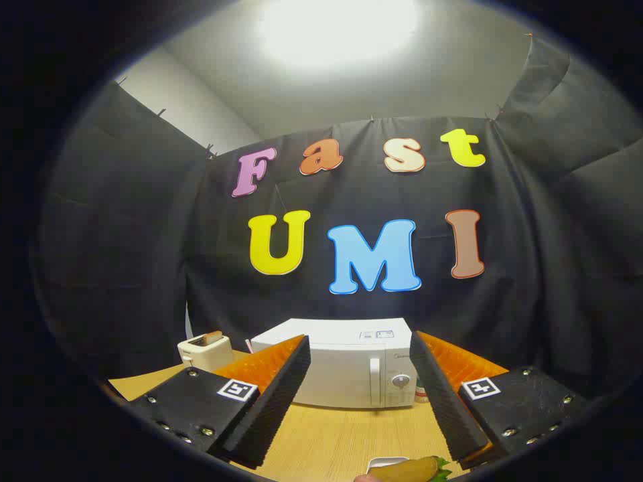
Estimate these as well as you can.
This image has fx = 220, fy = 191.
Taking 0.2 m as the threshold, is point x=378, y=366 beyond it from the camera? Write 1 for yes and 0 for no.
1
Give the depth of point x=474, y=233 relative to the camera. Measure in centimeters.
Approximately 68.9 cm.
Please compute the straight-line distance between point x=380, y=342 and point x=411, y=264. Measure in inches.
16.7 in or so.
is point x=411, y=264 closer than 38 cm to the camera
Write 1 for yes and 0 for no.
0
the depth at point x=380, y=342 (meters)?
Roughly 0.418 m from the viewpoint.
